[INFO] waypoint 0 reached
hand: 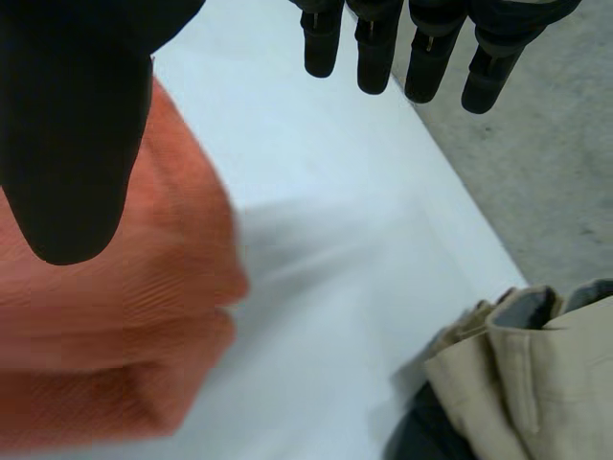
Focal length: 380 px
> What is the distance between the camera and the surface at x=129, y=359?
~0.198 m.
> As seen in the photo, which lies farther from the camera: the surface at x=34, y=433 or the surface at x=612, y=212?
The surface at x=612, y=212.
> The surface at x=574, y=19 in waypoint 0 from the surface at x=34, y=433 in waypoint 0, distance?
~0.676 m.
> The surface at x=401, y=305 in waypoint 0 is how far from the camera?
~0.361 m.
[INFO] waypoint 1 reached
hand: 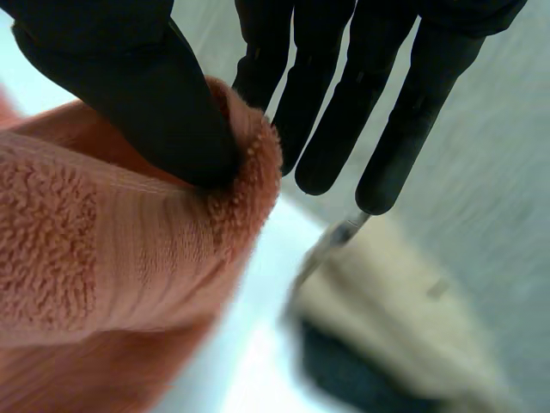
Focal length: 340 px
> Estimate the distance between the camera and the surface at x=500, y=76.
~0.589 m.
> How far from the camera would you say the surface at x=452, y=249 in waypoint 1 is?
~0.687 m.
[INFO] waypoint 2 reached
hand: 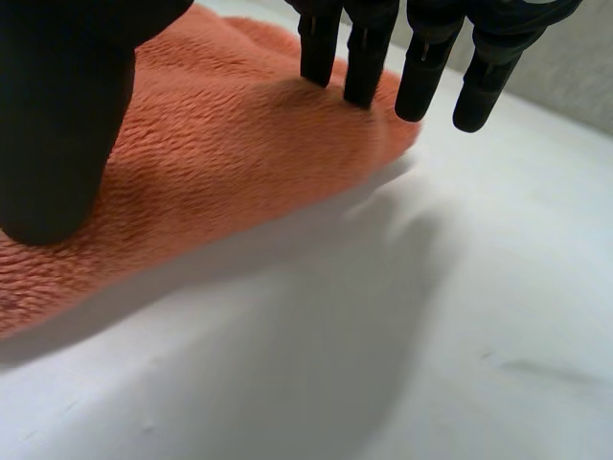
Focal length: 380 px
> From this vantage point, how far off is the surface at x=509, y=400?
~0.127 m.
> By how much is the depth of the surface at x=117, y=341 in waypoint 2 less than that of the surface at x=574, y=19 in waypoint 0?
0.375 m.
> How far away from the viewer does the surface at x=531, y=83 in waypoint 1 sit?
~0.582 m.
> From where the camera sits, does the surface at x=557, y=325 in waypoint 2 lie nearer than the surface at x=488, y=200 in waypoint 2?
Yes.
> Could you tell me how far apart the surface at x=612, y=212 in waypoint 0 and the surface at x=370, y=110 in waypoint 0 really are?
~0.353 m.
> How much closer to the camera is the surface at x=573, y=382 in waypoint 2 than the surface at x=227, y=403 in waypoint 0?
0.083 m.
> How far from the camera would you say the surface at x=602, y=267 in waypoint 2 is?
~0.209 m.
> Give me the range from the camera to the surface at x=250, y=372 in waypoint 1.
~0.302 m.
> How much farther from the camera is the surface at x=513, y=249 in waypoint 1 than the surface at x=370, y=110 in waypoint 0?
0.127 m.
